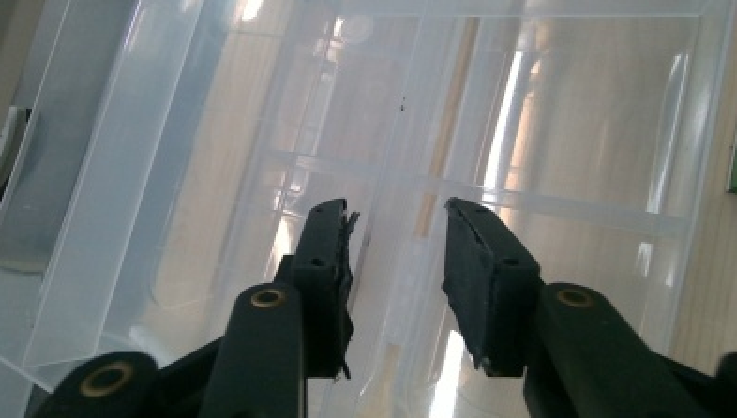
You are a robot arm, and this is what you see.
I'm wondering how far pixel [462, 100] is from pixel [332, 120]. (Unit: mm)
106 mm

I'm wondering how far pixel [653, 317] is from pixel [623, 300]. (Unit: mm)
17 mm

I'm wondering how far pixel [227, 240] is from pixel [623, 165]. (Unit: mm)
306 mm

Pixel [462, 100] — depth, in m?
0.304 m

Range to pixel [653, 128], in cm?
25.6 cm

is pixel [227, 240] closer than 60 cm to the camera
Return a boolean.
True

